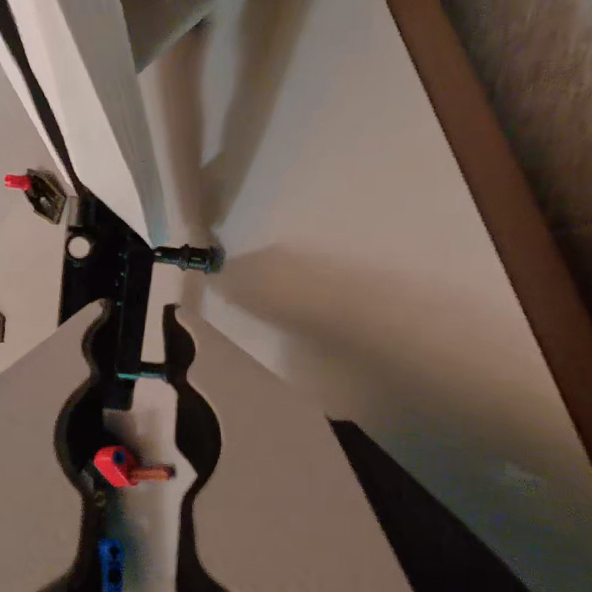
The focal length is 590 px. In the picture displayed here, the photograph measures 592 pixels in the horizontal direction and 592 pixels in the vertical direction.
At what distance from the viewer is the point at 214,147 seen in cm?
16.8

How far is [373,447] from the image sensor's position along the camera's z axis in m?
0.10

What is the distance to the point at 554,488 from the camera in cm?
11.4

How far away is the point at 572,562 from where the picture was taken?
11.2 centimetres

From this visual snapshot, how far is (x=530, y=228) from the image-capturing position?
0.14 meters
